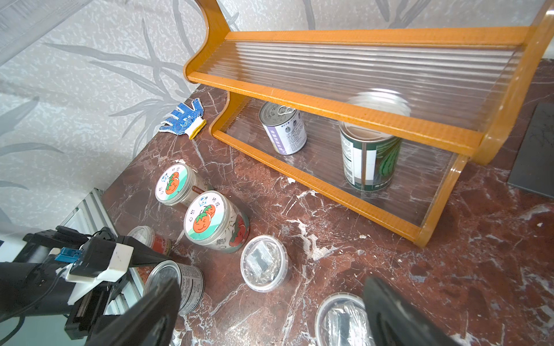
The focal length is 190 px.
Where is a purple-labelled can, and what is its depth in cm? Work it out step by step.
Location: (281, 120)
Endpoints: (267, 134), (301, 117)
Span in pixels = √((301 − 267)² + (134 − 117)²) = 38 px
Physical span ≈ 6.6 cm
Depth = focal length × physical span ÷ span in pixels = 190 × 6.6 ÷ 38 = 33.0 cm
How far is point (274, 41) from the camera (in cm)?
35.8
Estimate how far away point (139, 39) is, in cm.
61.4
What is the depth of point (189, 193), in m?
0.382
